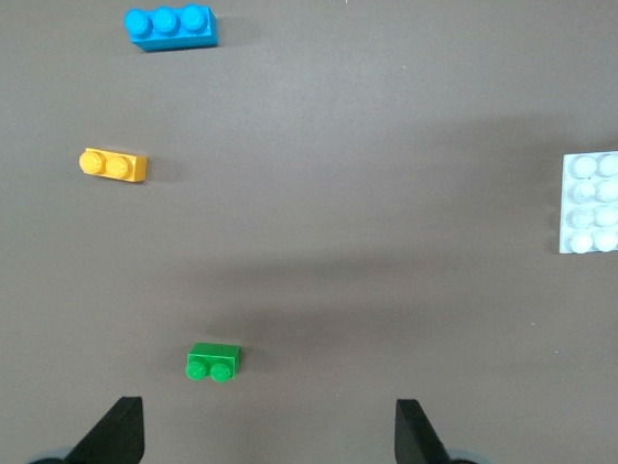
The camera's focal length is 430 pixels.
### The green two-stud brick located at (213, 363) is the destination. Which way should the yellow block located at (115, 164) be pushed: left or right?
right

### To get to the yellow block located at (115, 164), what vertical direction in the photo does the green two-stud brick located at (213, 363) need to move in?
up

